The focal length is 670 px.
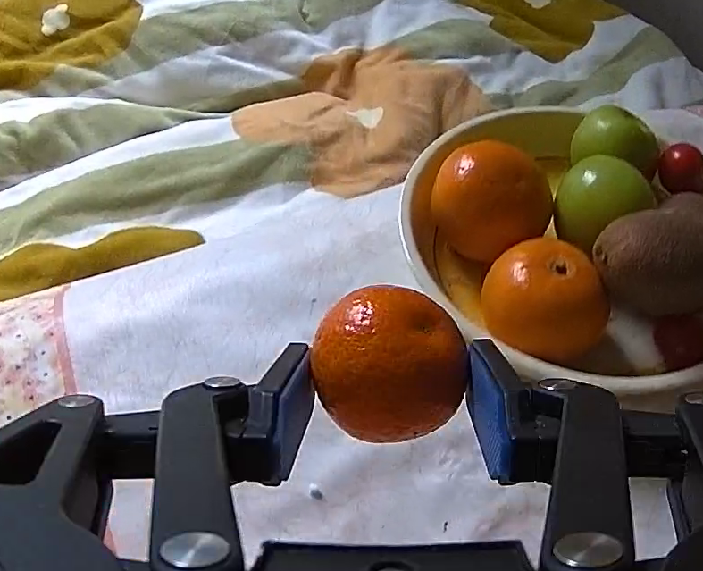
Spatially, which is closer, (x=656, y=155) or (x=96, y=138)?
(x=656, y=155)

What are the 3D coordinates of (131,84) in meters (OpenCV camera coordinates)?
(-0.272, -0.239, 0.759)

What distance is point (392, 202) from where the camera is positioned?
15.38 inches

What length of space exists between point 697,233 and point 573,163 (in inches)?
4.44

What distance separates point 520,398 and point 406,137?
61.3cm

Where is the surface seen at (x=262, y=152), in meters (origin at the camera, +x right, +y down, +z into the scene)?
(-0.092, -0.134, 0.667)

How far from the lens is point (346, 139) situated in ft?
2.267

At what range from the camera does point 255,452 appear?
108mm

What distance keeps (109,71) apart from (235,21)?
0.172 metres

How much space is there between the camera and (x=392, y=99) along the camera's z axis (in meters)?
0.736

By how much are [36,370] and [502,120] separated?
29.7 cm

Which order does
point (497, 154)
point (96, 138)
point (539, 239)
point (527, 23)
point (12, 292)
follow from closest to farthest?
point (539, 239), point (497, 154), point (12, 292), point (96, 138), point (527, 23)

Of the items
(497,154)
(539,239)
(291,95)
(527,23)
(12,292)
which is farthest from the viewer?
(527,23)

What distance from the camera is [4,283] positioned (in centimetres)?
58.8

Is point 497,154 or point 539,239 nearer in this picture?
point 539,239

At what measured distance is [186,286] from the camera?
1.136 feet

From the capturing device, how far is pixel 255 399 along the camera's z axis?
116mm

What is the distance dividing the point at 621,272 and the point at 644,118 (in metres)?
0.239

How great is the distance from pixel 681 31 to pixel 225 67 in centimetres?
78.3

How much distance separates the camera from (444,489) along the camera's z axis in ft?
0.891

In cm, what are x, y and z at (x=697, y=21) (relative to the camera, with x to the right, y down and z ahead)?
(58.5, -43.5, 95.4)

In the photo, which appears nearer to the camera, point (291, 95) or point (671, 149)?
point (671, 149)

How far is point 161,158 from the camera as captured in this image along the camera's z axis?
2.184 feet
